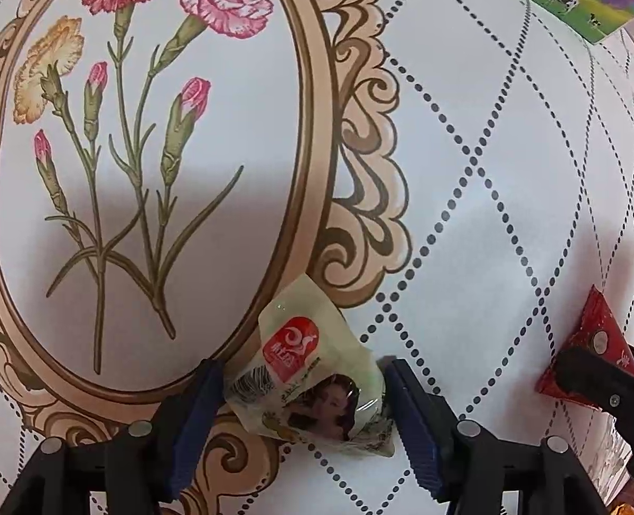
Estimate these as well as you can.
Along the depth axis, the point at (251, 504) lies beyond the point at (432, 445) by 3.9 cm.
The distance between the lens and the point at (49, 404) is 9.6 cm.
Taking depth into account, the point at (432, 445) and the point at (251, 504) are 9.1 cm apart.
